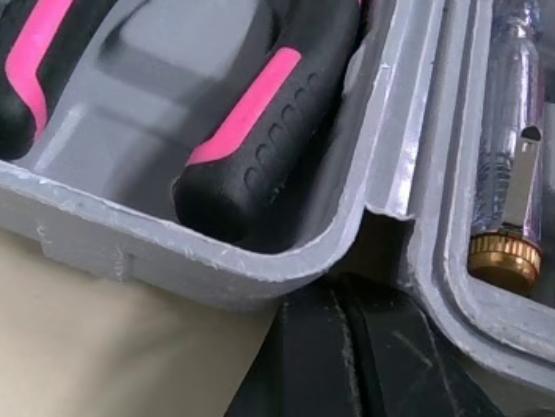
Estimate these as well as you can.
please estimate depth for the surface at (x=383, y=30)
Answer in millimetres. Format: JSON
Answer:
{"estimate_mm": 106}
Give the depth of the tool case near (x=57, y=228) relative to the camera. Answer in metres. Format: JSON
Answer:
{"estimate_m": 0.079}
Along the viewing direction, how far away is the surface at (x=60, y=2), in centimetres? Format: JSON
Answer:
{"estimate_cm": 9.0}
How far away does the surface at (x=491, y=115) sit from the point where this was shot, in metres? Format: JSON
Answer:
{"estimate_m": 0.113}
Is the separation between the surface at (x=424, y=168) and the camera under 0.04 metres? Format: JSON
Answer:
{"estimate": false}
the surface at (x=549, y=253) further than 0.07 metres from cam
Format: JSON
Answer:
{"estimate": true}
